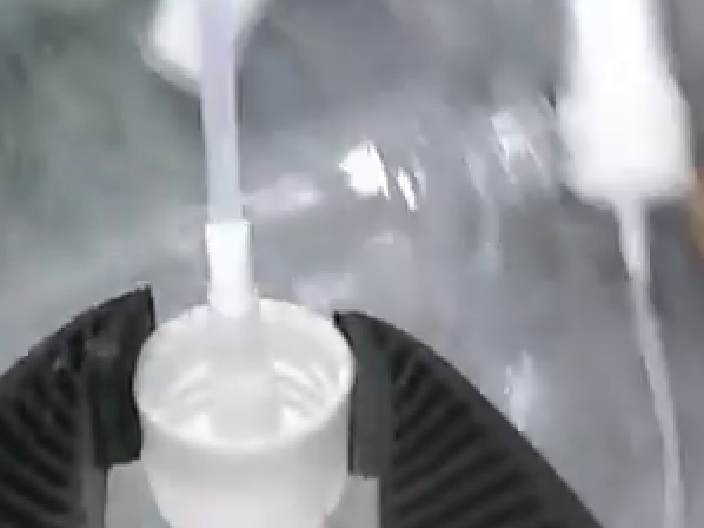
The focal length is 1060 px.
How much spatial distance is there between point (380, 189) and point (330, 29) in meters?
0.033

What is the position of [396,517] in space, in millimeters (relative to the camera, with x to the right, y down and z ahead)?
(4, 23, 99)

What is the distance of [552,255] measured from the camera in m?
0.218

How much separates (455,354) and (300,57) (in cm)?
7.0

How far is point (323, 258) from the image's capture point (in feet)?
0.704

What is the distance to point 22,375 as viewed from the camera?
0.370ft

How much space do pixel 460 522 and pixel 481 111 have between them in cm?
12.2

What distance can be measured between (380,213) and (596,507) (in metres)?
0.081

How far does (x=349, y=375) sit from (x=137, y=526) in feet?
0.416

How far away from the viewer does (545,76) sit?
20.7cm

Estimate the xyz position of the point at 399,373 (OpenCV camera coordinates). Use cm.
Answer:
(0.5, 1.2, 12.0)

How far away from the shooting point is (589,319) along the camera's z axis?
8.78 inches

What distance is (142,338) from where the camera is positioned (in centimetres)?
12.4

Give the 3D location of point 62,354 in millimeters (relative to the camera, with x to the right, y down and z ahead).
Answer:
(-32, 10, 117)

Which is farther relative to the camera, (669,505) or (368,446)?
(669,505)

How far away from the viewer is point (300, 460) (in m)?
0.116

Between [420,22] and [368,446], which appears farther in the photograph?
[420,22]

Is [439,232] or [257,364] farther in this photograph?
[439,232]

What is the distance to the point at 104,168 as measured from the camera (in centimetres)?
20.5

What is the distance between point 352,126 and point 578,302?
60mm

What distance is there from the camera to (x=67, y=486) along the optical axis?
10.1 cm
